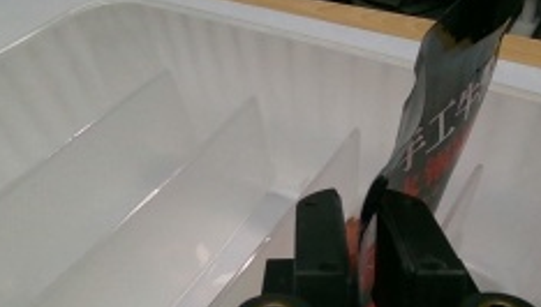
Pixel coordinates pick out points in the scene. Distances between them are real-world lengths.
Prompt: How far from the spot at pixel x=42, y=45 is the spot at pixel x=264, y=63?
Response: 9.9 cm

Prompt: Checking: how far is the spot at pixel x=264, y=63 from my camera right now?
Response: 22.7 cm

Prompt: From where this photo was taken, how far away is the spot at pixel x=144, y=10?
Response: 25.1 cm

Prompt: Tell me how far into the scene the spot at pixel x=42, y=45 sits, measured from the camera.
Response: 23.8 cm

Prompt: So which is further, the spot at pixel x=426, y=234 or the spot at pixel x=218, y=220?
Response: the spot at pixel x=218, y=220

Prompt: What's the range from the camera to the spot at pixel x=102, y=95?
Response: 26.4 cm

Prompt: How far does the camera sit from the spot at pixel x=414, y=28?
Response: 40.2 cm

